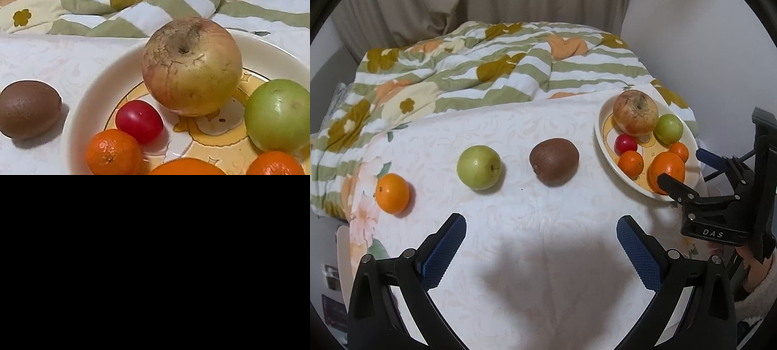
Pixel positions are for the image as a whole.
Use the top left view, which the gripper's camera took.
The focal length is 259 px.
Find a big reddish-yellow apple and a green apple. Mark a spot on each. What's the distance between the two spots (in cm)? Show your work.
Big reddish-yellow apple: pixel (192, 67), depth ~ 15.6 cm
Green apple: pixel (282, 114), depth ~ 14.9 cm
Gap in the image plane ~ 6.2 cm
Depth gap = 15.6 - 14.9 = 0.7 cm
Total distance = sqrt(gap in the image plane**2 + depth gap**2) = sqrt(6.2**2 + 0.7**2) = 6.2 cm
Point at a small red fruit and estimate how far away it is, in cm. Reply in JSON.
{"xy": [139, 121], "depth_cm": 17.4}
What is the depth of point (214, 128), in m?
0.19
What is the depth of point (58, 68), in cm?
25.8
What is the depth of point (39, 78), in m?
0.25
